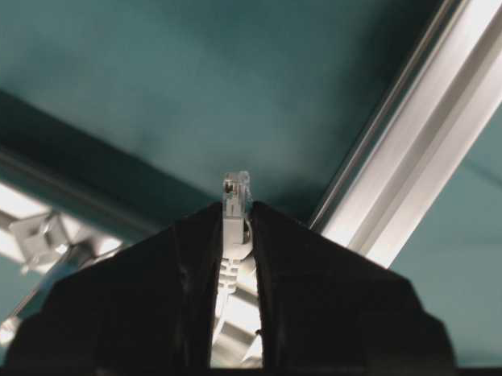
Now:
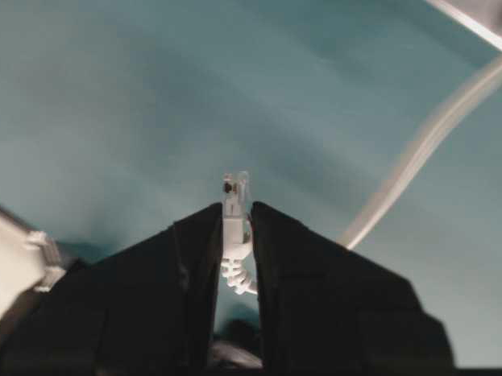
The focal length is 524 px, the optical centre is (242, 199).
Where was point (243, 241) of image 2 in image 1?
moved
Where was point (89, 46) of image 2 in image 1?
out of view
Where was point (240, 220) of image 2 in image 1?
moved
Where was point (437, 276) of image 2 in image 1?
out of view
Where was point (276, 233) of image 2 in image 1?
on the gripper
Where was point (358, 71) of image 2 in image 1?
out of view
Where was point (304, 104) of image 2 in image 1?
out of view
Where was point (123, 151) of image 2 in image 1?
out of view
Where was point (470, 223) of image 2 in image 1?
out of view
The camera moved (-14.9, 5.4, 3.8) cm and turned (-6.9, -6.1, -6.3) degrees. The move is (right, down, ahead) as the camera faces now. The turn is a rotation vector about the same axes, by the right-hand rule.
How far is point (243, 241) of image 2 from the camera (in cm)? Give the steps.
Match in image 1: it moved, so can't triangulate
Depth ≈ 16.0 cm
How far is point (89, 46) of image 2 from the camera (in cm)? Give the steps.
Match in image 1: out of view, so can't triangulate
Depth ≈ 23.7 cm
